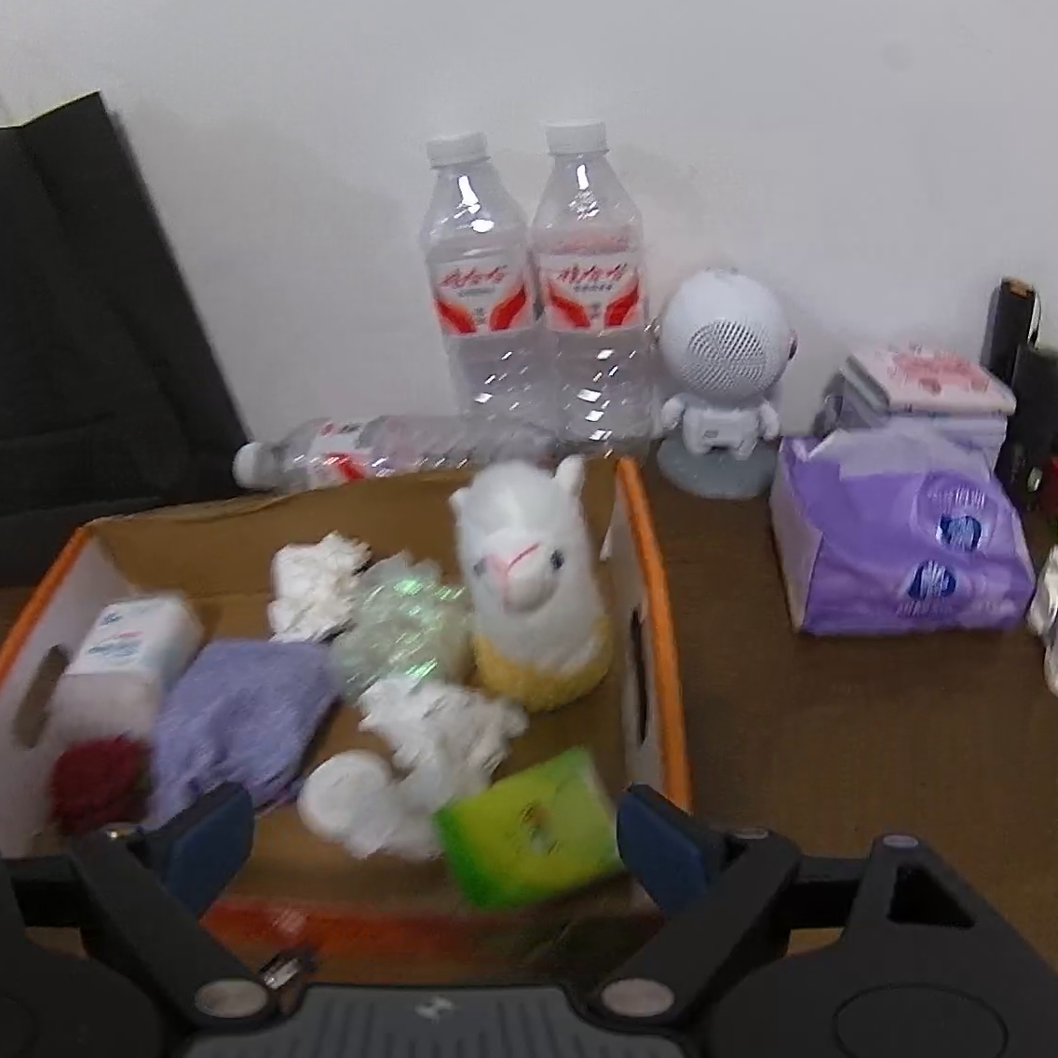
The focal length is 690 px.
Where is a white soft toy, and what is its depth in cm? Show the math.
Location: (541, 634)
Edges: (471, 594), (594, 576)
Size in pixels = √((594 - 471)² + (594 - 576)²) = 124 px
Real size ≈ 4.7 cm
Distance = focal length × real size / size in pixels = 690 × 4.7 / 124 = 26.2 cm
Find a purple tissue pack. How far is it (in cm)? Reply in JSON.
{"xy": [899, 534], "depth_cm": 27.2}
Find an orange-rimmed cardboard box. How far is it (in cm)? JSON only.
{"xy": [298, 887], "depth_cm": 27.4}
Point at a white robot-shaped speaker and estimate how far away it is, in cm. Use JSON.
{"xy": [727, 340], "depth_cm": 33.0}
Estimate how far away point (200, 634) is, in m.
0.38
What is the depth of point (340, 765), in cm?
30.2
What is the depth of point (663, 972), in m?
0.06
